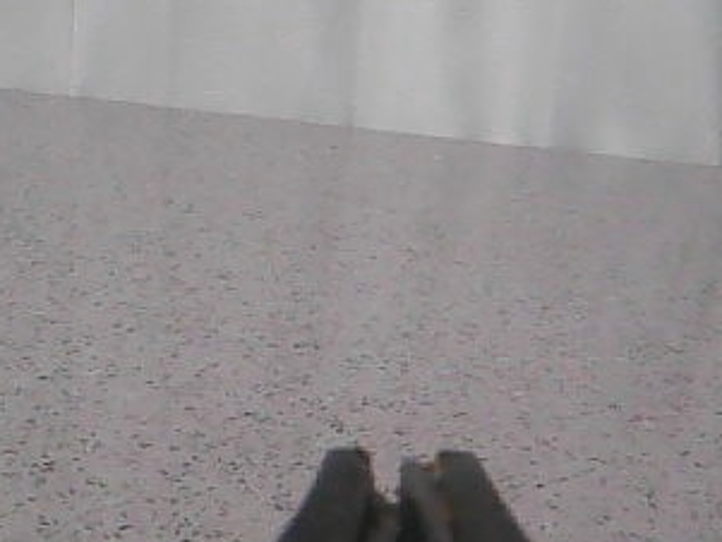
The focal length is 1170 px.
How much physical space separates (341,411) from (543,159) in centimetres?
40.6

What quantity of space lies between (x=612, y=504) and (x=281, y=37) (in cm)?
48.7

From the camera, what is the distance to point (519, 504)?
1.085 ft

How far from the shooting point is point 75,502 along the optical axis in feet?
1.030

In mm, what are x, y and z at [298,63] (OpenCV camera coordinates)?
(-40, -134, 760)

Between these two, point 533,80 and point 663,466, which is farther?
point 533,80

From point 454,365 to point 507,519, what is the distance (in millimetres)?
318

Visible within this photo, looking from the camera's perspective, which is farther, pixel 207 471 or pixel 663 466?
pixel 663 466

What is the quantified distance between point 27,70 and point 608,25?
1.224 ft

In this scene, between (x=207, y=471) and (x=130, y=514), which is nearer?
(x=130, y=514)

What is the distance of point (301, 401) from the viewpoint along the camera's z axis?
382mm

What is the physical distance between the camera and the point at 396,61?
0.757 m

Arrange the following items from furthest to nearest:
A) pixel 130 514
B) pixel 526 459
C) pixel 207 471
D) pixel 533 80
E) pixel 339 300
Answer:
pixel 533 80 → pixel 339 300 → pixel 526 459 → pixel 207 471 → pixel 130 514

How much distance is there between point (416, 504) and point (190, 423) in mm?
262

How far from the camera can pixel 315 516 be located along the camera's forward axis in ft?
0.339

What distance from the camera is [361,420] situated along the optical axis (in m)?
0.371

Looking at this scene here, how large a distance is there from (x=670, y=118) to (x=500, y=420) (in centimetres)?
44.2

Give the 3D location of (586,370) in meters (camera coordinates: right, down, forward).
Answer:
(0.082, 0.036, 0.425)

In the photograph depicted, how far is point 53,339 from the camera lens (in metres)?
0.413

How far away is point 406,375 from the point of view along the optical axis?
1.337 ft

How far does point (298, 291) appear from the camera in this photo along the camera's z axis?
0.477 m

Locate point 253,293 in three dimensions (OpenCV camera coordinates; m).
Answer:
(-0.043, 0.009, 0.469)

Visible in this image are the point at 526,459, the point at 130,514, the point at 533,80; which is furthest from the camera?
the point at 533,80
